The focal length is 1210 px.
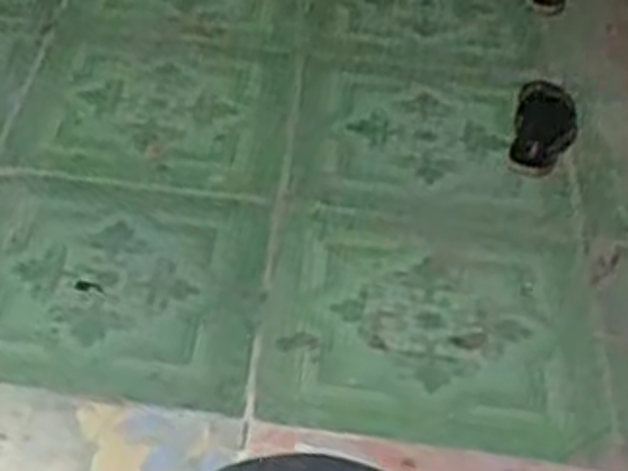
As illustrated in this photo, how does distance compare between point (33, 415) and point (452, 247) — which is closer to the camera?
point (33, 415)

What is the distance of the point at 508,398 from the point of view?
1387mm

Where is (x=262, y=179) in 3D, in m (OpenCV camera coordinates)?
(-0.069, -0.074, 1.605)

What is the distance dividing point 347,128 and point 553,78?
357 millimetres

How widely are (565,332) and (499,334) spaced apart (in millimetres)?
79

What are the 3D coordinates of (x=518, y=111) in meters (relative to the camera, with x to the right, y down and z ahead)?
(0.288, -0.177, 1.796)

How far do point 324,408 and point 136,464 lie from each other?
224mm

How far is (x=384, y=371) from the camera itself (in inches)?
54.93

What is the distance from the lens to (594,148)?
174.1 cm

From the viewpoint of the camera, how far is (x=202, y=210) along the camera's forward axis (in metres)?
1.548

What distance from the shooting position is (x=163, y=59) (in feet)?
5.889

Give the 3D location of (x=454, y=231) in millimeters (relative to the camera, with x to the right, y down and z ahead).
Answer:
(178, -4, 1604)

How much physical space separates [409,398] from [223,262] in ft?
0.916

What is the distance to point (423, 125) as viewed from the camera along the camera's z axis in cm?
172.6

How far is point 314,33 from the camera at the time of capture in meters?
1.757

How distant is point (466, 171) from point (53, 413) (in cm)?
69.8

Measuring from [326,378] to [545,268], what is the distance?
34.8 centimetres

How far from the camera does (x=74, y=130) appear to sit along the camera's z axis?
162.5 centimetres

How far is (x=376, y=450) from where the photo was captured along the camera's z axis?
1.282 meters
